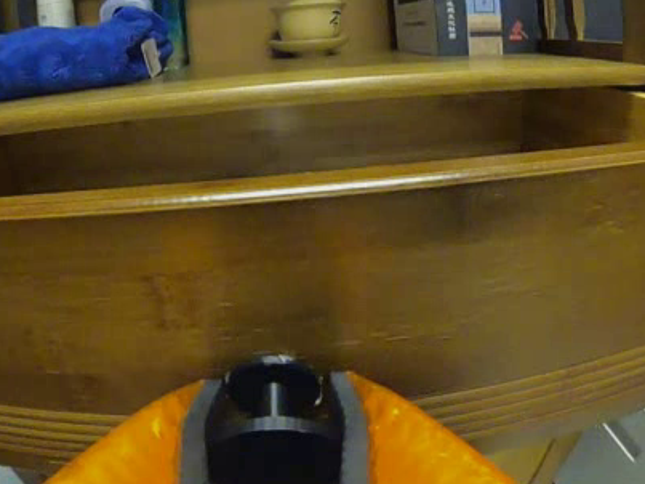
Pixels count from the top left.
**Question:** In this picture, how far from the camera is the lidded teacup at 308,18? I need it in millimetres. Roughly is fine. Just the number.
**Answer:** 505

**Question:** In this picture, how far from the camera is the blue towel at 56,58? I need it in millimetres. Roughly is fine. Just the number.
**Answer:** 353

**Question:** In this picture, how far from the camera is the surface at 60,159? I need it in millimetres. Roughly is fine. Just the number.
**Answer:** 429

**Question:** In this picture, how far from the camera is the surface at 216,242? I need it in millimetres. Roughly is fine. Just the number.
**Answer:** 136

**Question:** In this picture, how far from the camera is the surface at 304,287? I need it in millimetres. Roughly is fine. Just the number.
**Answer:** 147

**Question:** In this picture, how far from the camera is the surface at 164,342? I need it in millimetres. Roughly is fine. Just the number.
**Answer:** 150

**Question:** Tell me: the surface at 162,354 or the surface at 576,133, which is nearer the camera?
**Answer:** surface at 162,354

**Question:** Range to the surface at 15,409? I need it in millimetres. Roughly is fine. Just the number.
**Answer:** 160

